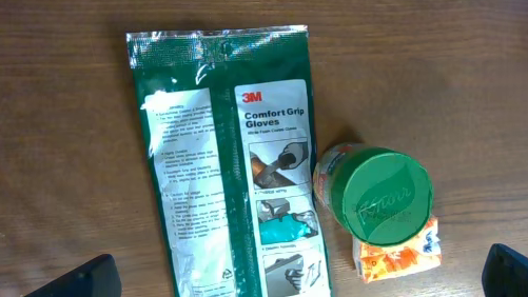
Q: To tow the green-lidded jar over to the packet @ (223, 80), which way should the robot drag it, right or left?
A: left
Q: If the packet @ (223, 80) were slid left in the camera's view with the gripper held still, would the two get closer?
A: no
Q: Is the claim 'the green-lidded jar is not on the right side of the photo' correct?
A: no
